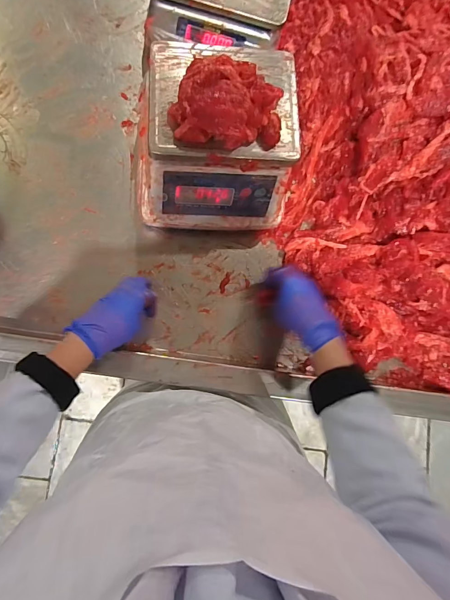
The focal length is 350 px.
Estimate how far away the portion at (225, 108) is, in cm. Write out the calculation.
Edge pixels: (167, 119), (280, 119)
Real span ≈ 14.7 cm
Apparent span = 280 - 167 = 113 px
Depth = focal length * real span / apparent span = 350 * 14.7 / 113 = 45.5 cm
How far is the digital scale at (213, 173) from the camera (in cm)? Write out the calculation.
Edge pixels: (218, 47), (218, 231)
Real span ≈ 28.3 cm
Apparent span = 231 - 47 = 184 px
Depth = focal length * real span / apparent span = 350 * 28.3 / 184 = 53.8 cm
